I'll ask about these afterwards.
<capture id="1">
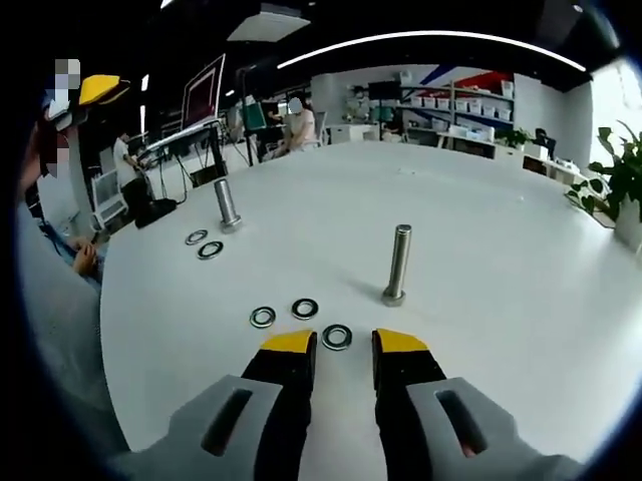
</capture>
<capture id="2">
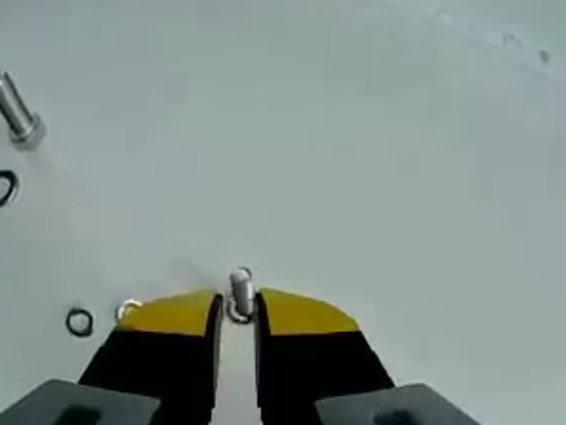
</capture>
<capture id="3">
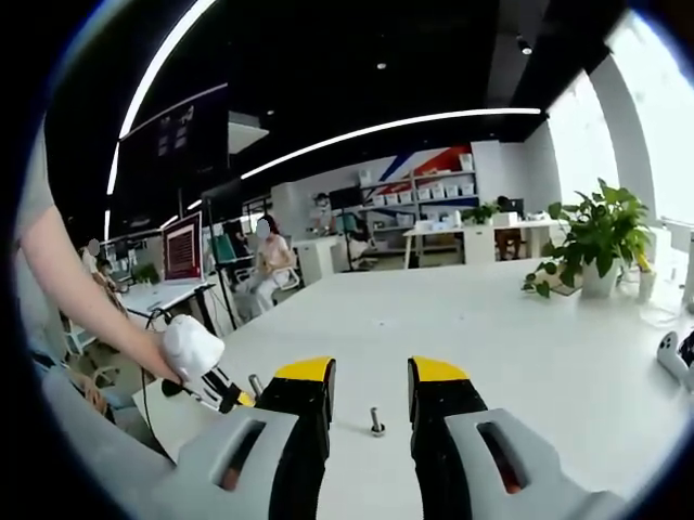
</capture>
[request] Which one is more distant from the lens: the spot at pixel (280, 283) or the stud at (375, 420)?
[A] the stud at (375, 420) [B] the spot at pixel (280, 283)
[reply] B
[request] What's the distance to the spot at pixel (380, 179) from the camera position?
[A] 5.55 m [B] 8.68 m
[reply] A
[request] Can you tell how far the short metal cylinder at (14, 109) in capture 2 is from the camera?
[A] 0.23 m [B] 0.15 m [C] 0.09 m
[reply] A
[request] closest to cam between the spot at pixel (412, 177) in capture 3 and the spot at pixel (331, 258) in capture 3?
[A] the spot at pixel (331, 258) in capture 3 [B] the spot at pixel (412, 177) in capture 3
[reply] A
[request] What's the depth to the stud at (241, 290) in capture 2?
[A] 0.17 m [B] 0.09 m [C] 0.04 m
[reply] A
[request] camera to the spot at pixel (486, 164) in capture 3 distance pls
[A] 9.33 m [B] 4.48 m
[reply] B
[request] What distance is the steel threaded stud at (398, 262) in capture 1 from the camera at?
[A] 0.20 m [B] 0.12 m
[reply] B
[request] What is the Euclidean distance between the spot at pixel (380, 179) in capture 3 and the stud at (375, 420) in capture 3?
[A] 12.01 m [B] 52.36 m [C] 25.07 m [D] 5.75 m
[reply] D
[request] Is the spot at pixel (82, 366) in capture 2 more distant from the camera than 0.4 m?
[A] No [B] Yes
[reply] A
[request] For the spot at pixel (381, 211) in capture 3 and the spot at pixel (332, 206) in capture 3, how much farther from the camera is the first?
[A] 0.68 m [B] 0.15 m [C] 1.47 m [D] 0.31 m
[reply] C
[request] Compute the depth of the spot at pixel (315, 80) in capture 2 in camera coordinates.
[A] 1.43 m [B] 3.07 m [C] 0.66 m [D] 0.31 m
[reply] D
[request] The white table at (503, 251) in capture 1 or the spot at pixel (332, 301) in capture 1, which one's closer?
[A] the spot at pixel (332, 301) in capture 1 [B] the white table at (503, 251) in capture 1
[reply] A
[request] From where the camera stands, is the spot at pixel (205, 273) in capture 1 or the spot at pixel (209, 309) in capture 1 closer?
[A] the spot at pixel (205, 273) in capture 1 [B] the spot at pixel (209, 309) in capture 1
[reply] B
